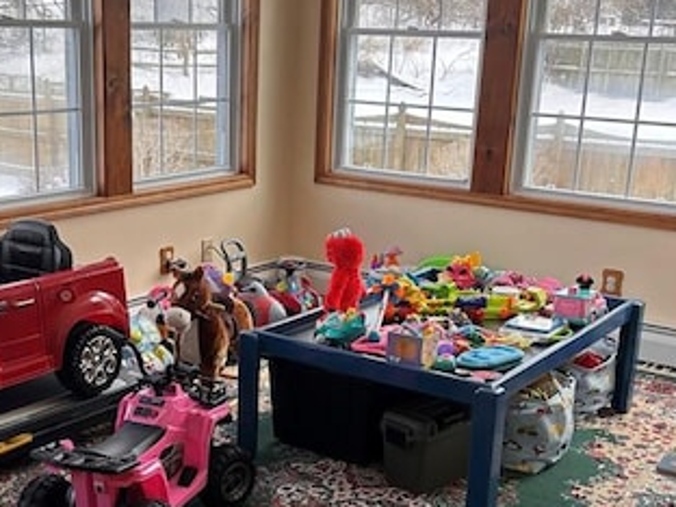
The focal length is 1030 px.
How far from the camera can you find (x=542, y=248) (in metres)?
5.21

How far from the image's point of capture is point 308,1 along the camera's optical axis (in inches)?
228

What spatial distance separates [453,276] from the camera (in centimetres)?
432

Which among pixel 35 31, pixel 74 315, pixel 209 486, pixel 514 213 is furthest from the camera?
pixel 514 213

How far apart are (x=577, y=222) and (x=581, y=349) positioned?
5.30 ft

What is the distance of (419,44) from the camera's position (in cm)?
555

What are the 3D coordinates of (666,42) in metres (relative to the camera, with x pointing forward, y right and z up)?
(4.85, 1.47, 0.94)

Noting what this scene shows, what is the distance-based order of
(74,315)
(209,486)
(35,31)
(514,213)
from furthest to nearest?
(514,213), (35,31), (74,315), (209,486)

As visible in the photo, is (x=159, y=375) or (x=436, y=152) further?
(x=436, y=152)

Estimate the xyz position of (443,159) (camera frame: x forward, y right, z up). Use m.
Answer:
(5.55, 0.55, 0.49)

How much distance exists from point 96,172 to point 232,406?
1.41 metres

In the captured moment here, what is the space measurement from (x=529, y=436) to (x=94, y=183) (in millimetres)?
2383

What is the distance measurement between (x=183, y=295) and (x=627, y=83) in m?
2.34

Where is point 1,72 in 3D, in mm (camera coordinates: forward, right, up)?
(4312, -1423, 763)

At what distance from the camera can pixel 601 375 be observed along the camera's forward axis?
13.3 ft

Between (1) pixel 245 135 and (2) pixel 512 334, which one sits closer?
(2) pixel 512 334

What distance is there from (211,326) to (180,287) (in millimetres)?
209

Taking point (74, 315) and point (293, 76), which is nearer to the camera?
point (74, 315)

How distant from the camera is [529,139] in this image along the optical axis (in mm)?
5266

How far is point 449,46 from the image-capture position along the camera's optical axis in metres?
5.44

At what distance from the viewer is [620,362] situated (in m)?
4.12

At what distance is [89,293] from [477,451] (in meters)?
1.52

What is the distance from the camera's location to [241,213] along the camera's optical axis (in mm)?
5677
